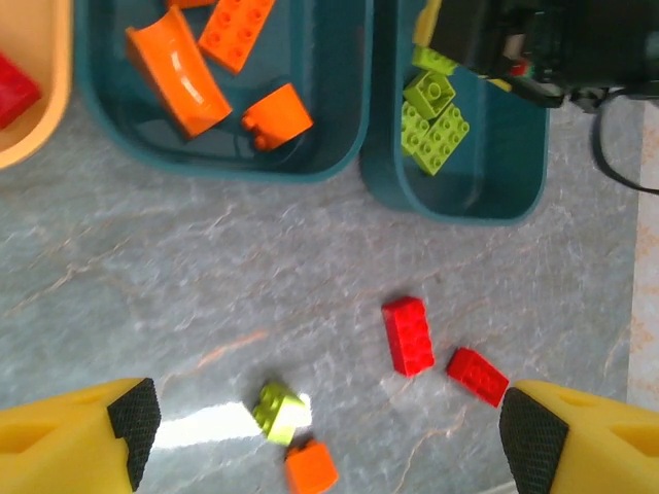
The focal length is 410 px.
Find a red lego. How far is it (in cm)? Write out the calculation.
Position in the image: (406, 323)
Edge pixels: (401, 298), (416, 374)
Size in pixels = √((416 - 401)² + (374 - 298)²) = 77 px
Actual size ≈ 6.7 cm
Depth = focal length · actual size / size in pixels = 410 · 6.7 / 77 = 35.7 cm
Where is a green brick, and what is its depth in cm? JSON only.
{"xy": [445, 136], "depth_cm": 36.3}
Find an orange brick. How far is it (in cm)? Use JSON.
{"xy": [228, 40], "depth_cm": 27.1}
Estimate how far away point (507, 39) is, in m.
0.204
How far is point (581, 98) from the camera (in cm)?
22.4
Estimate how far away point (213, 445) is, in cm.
29.2
